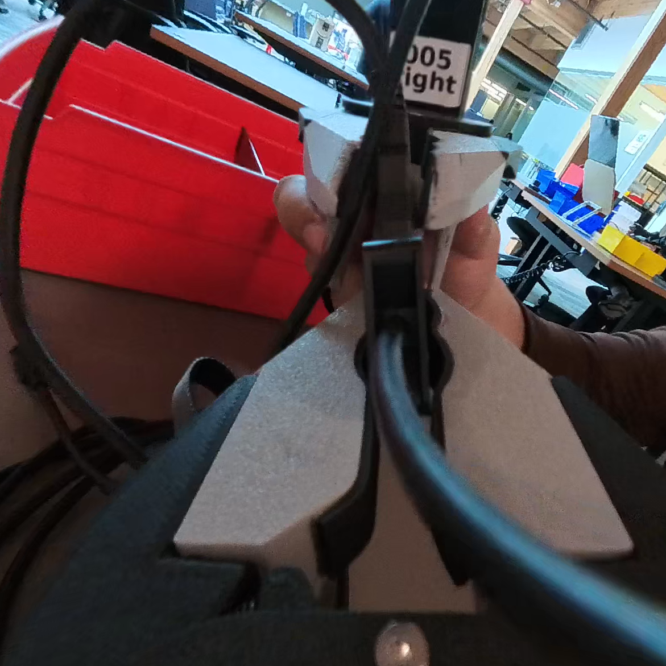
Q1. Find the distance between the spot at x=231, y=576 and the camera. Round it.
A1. 0.06 m

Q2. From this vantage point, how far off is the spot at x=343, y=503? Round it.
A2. 0.07 m

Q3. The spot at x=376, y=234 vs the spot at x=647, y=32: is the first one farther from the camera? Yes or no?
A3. no

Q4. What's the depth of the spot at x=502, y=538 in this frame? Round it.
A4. 0.06 m

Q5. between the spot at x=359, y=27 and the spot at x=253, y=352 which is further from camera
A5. the spot at x=253, y=352

